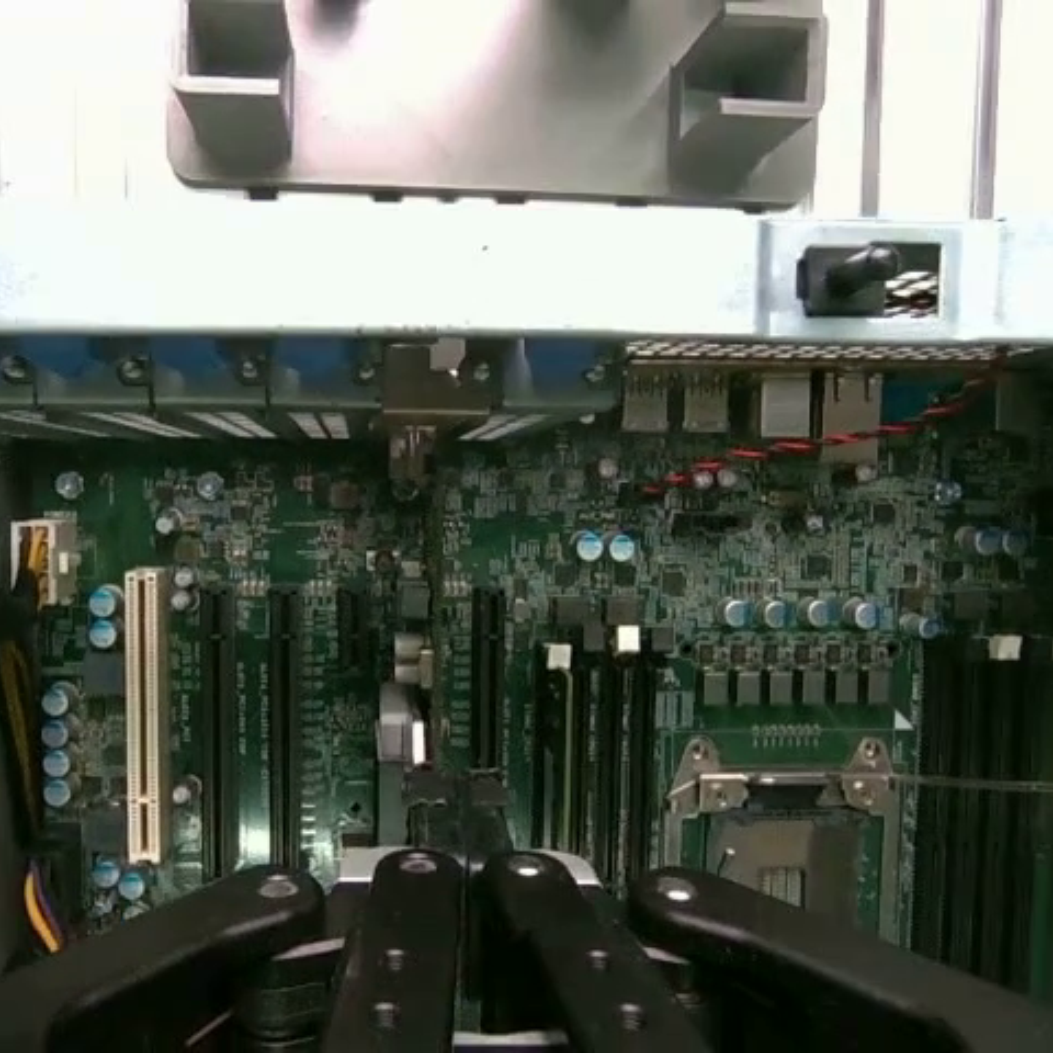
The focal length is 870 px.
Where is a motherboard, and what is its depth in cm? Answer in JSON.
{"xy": [681, 670], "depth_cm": 26.8}
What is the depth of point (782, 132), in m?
0.248
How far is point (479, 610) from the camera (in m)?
0.259
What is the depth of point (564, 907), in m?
0.097
